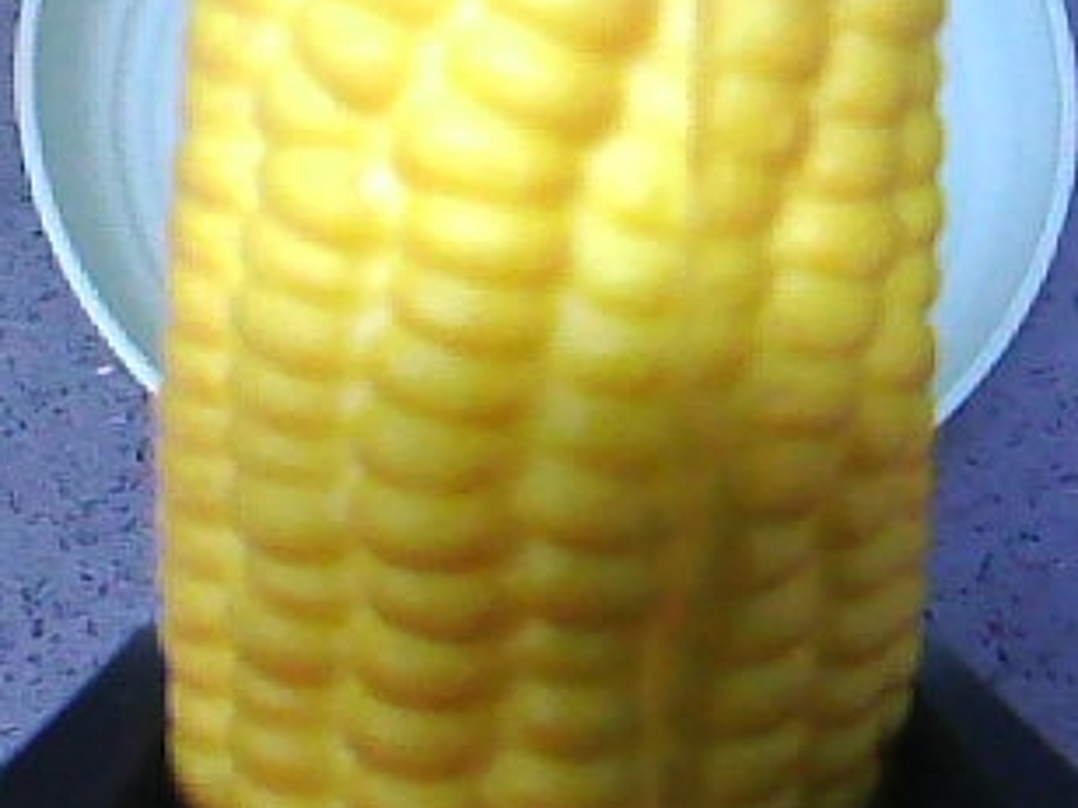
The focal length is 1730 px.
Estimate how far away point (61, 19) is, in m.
0.323
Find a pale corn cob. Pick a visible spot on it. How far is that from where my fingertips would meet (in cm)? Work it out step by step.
Where the fingertips would meet: pixel (551, 755), depth ≈ 12.0 cm
Pale corn cob: pixel (551, 362), depth ≈ 8.3 cm
Ahead = object depth − fingertip depth = 8.3 − 12.0 = -3.7 cm
Right of the fingertips ≈ 0.0 cm
Down from the fingertips ≈ -2.8 cm
Straight-line distance = √(ahead² + right² + down²) = √((-3.7)² + 0.0² + (-2.8)²) = 4.6 cm
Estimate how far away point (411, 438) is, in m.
0.084
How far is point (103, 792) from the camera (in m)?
0.090
